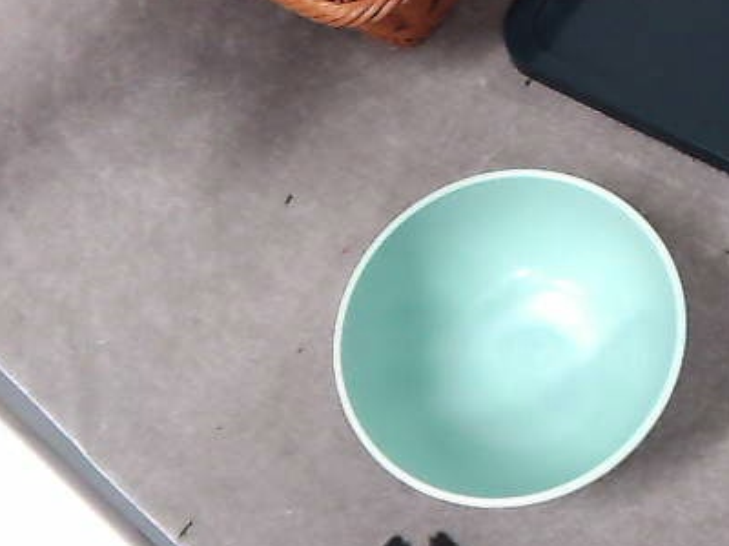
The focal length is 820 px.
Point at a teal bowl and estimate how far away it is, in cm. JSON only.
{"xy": [513, 337], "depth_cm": 33.2}
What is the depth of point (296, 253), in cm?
38.1
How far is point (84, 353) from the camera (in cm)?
40.3
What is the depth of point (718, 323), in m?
0.309
